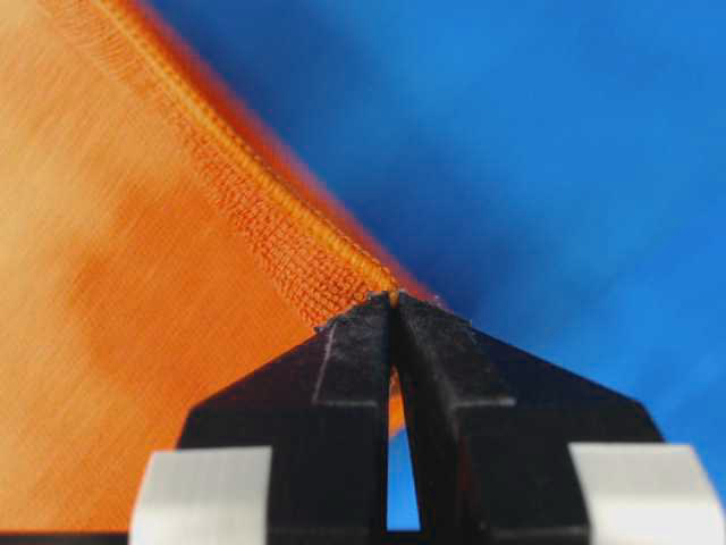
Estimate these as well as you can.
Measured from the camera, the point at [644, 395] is 7 in away.
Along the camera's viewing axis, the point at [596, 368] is 8 in out.
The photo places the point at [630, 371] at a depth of 8 in.
